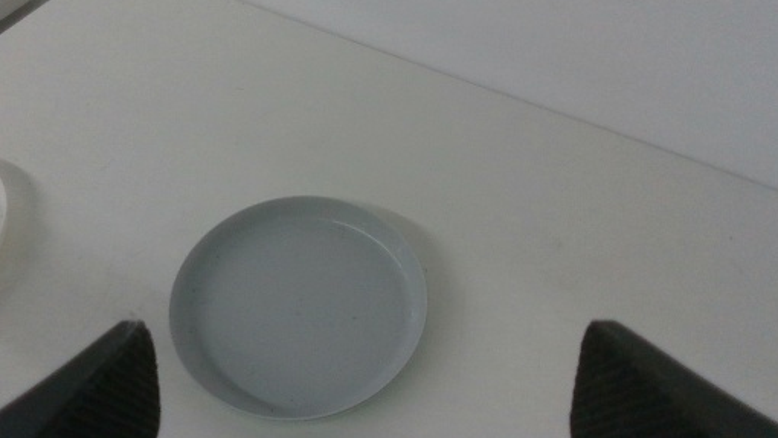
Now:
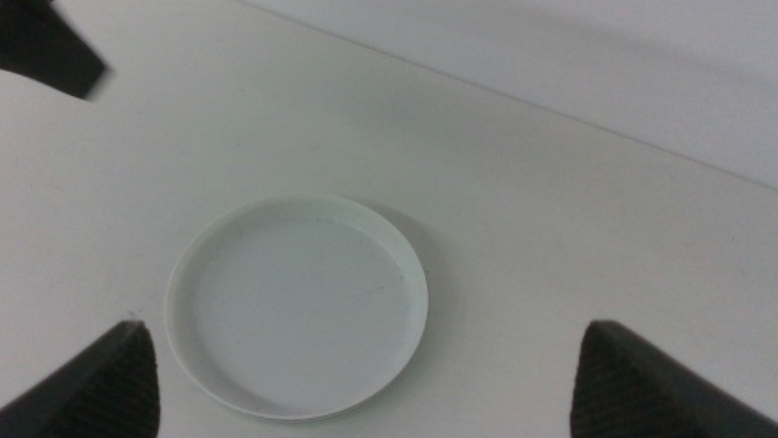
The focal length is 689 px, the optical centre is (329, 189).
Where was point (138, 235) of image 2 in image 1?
[137, 234]
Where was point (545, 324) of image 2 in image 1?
[544, 324]
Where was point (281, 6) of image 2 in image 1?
[280, 5]
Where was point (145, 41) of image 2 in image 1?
[144, 40]
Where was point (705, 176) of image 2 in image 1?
[704, 176]
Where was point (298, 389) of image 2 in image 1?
[297, 389]
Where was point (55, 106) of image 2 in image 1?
[54, 104]
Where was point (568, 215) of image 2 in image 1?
[567, 216]
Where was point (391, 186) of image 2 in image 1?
[390, 186]
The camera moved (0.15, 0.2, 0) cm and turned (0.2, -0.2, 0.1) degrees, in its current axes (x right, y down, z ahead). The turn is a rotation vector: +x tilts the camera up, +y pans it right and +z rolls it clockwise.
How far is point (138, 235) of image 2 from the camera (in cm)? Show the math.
In image 1: (137, 234)
Lens distortion: small
With the camera's turn undone = (137, 234) rotated by (-0.2, 0.2, -0.1) degrees = (140, 237)
Disparity in x = 140 - 138 = 2 px, too small to triangulate
Depth by eye: about 56.9 cm
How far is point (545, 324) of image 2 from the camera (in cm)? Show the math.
In image 1: (544, 324)
Lens distortion: small
With the camera's turn undone = (544, 324) rotated by (-0.2, 0.2, -0.1) degrees = (547, 326)
Disparity in x = 547 - 545 = 2 px, too small to triangulate
Depth by eye: about 50.5 cm
